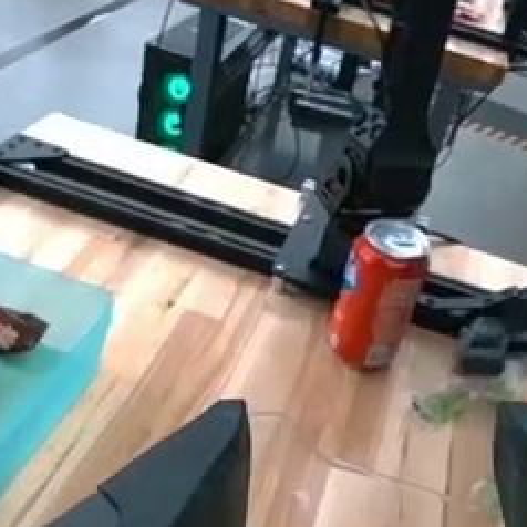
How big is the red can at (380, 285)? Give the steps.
Real size: about 13.3 cm
Opposite edges: (354, 366), (402, 221)
Size in pixels = sqrt((402 - 354)^2 + (366 - 221)^2) = 153 px
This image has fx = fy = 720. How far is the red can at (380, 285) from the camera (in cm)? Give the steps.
Depth = focal length * real size / size in pixels = 720 * 13.3 / 153 = 62.6 cm
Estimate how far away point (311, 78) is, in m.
2.78
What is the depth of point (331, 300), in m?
0.71
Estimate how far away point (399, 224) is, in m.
0.60
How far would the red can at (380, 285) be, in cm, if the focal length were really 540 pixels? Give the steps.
Depth = focal length * real size / size in pixels = 540 * 13.3 / 153 = 46.9 cm
